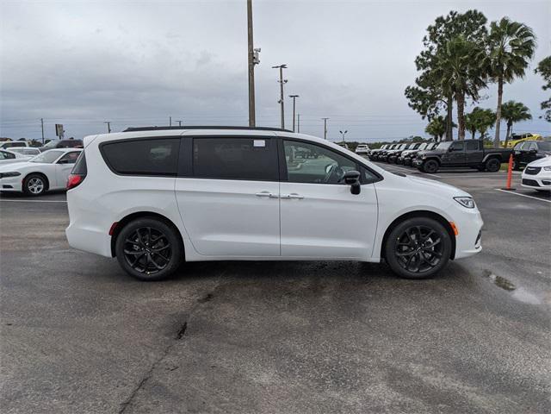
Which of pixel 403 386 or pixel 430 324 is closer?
pixel 403 386

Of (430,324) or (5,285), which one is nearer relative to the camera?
(430,324)

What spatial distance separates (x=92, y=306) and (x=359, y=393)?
2.80 meters

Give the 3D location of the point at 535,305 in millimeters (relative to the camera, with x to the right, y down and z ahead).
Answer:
(2561, 969, 4406)

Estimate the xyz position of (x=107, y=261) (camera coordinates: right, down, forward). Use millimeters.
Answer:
(-2281, 741, 6074)

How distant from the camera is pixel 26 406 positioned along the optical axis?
108 inches

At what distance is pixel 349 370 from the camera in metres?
3.17

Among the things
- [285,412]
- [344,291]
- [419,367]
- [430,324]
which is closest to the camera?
[285,412]

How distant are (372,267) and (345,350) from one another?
7.65ft

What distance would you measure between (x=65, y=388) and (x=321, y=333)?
1.95m

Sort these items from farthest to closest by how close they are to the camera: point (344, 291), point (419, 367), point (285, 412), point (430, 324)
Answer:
point (344, 291) > point (430, 324) > point (419, 367) > point (285, 412)

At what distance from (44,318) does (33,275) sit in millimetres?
1590

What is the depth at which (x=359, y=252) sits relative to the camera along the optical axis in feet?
16.5

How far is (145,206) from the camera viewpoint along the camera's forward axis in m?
5.01

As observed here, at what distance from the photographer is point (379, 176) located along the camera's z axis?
511cm

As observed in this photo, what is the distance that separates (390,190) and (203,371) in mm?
2923

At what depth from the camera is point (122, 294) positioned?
4.75 m

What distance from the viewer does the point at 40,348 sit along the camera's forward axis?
11.5ft

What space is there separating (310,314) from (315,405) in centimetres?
143

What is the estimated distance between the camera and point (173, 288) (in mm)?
4945

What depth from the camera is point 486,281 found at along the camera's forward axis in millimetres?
5156

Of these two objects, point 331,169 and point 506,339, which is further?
point 331,169

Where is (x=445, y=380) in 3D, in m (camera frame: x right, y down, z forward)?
(1.15, 1.18, 3.04)
